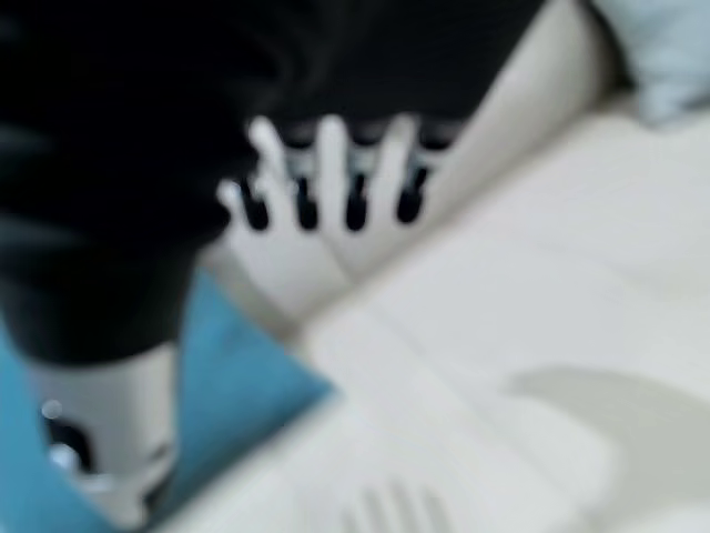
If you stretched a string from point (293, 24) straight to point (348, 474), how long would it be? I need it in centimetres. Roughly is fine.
Looks like 43cm.
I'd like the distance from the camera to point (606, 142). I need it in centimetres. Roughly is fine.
57cm or so.
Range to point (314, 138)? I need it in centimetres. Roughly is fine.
Roughly 13cm from the viewpoint.
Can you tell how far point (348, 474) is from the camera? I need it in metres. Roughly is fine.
Its depth is about 0.40m.
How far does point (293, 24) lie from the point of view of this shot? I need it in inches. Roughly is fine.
2in or so.
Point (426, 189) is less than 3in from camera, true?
no
